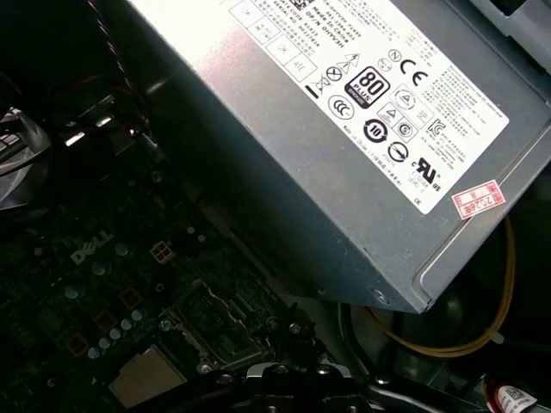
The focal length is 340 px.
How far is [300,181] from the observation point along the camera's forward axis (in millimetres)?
88

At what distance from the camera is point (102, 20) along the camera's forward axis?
0.410 feet

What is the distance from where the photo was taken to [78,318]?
19.9 cm

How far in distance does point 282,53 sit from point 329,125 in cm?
2.4

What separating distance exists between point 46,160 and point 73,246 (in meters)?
0.079

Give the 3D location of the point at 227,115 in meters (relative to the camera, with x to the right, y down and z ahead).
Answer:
(-0.013, -0.026, 0.093)

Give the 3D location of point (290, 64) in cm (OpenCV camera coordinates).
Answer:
(0.5, -4.1, 9.4)

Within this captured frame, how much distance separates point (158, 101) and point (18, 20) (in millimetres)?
52

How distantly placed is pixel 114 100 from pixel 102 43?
0.058 meters

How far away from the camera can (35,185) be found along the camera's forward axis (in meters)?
0.155

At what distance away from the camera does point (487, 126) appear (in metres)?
0.100

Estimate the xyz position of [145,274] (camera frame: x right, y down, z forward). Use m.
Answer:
(-0.079, 0.039, 0.210)

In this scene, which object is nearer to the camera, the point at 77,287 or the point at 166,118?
the point at 166,118

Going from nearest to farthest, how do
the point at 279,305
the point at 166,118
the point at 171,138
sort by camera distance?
the point at 166,118, the point at 171,138, the point at 279,305

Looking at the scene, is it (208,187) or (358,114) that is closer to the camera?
(358,114)

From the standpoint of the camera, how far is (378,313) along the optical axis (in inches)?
9.38

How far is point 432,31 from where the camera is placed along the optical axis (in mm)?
104

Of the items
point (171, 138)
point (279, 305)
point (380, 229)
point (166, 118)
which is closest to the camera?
point (380, 229)

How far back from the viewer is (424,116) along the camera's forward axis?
98 millimetres

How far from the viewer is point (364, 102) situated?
9.5 cm

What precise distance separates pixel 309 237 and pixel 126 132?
145 mm

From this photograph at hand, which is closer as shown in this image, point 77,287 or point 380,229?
point 380,229

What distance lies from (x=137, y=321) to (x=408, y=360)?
0.182 metres
